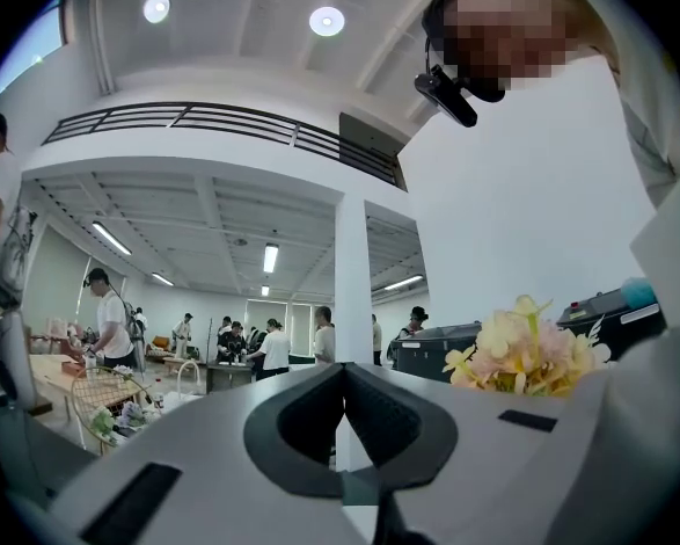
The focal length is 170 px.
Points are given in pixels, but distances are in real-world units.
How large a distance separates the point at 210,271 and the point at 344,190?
4235 millimetres

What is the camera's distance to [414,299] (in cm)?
479.9

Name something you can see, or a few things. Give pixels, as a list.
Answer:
- flowers (529, 349)

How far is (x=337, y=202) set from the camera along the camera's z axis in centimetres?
175.3

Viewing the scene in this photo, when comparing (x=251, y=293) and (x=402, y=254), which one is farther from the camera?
(x=251, y=293)

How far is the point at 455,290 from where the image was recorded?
148.1 centimetres

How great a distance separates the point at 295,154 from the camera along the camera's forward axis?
154.5 cm

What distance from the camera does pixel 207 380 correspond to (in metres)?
2.288

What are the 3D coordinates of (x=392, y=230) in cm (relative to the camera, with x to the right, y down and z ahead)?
(80.7, -66.1, 262.4)

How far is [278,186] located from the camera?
4.983 ft

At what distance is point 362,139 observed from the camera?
4273 millimetres

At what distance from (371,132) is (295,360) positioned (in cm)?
688.5

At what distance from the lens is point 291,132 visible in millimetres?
1914

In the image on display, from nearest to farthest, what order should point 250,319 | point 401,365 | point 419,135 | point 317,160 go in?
1. point 401,365
2. point 317,160
3. point 419,135
4. point 250,319

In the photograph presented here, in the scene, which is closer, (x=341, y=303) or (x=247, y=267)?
(x=341, y=303)

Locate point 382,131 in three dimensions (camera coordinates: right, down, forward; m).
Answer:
(0.874, -2.926, 3.034)

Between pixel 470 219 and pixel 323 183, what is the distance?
1441mm

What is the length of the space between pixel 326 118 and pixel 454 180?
2.419 meters
